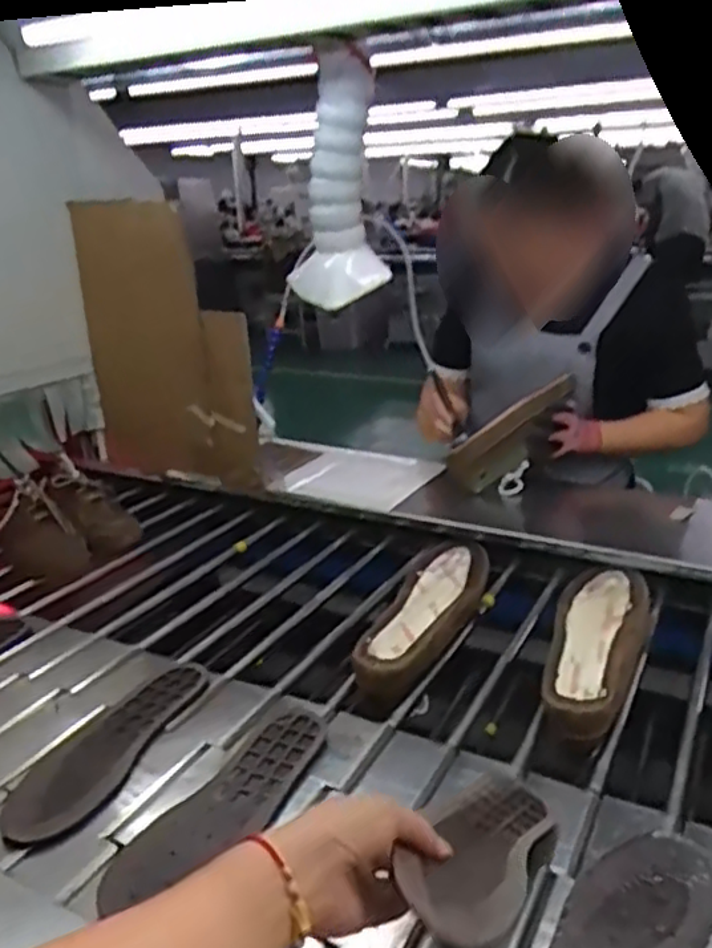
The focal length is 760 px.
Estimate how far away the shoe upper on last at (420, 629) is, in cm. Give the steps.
Edges: (482, 545), (361, 708)
Real size ≈ 23.1 cm
Size in the image = √((482 − 361)² + (708 − 545)²) = 203 px
Distance from the camera = focal length × real size / size in the image = 760 × 23.1 / 203 = 86.5 cm
